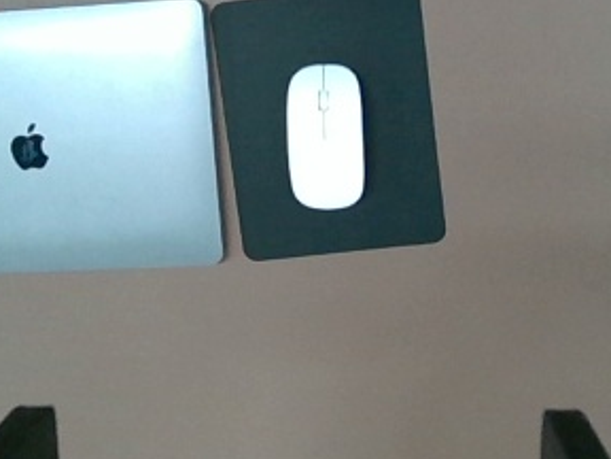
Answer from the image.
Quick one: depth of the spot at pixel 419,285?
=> 66.8 cm from the camera.
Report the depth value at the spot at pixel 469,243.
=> Roughly 65.6 cm.
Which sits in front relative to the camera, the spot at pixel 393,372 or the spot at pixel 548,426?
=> That would be the spot at pixel 548,426.
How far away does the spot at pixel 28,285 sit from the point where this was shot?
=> Around 70.4 cm.
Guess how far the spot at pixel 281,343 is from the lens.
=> Its depth is about 69.2 cm.
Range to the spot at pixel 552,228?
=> It's about 64.6 cm away.
